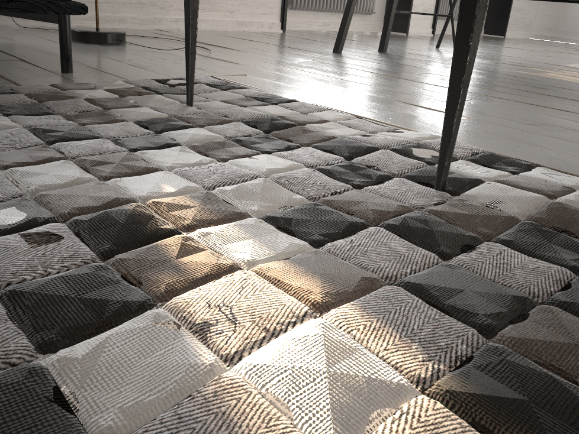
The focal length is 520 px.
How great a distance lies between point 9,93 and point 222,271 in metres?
0.97

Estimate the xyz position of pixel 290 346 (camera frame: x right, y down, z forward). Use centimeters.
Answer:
(0, 10, 42)

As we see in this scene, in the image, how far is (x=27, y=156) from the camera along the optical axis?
0.81 m

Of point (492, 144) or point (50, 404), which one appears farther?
point (492, 144)

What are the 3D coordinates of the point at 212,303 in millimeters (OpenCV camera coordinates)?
(-67, 76, 467)

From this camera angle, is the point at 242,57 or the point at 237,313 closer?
the point at 237,313

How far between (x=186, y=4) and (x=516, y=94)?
4.55 ft

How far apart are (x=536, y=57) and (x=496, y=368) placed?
13.5 feet

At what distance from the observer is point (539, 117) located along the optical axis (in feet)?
5.13

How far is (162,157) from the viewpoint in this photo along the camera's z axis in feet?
2.84

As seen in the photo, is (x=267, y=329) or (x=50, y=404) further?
(x=267, y=329)

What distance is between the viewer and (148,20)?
343 centimetres

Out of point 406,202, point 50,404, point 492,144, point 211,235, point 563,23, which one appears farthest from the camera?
point 563,23

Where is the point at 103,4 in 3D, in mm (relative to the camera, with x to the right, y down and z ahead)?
(-1163, -1332, 3204)

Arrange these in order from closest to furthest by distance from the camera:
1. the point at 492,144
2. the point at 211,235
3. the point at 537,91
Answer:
the point at 211,235, the point at 492,144, the point at 537,91

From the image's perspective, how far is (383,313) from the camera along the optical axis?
47 centimetres

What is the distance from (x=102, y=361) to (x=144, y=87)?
1133 mm

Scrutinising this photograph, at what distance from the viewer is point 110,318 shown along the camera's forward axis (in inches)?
17.6

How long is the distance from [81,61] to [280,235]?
5.11 feet

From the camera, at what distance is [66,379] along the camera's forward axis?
383 millimetres

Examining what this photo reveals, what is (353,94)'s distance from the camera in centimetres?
169

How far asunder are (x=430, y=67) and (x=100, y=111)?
78.3 inches

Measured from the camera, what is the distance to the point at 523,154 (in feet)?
3.72
